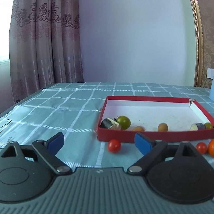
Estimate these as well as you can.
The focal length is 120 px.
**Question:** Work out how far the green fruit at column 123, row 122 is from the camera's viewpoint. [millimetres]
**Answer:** About 268 millimetres.

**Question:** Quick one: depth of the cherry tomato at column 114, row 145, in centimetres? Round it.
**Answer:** 21 centimetres, roughly.

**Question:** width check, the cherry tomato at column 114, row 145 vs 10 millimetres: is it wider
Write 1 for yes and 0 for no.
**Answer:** 1

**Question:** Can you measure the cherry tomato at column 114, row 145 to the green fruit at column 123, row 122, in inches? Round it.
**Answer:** About 3 inches.

